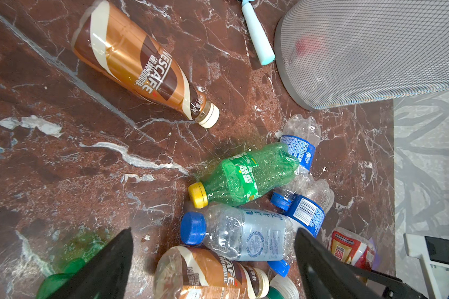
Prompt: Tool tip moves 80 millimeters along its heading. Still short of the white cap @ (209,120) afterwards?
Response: Yes

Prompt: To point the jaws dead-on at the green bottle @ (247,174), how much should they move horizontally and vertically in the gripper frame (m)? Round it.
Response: 0.05 meters right; 0.06 meters down

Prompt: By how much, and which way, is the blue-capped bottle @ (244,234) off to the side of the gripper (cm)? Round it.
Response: 4 centimeters right

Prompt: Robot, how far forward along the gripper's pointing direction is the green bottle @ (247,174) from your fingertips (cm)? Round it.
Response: 12 centimeters

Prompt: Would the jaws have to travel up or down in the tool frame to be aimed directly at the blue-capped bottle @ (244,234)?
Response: Down

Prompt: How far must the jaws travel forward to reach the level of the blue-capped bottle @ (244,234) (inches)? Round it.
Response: 3 inches

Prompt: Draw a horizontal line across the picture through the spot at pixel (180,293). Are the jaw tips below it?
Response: No

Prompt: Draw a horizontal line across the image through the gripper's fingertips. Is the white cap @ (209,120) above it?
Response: Yes

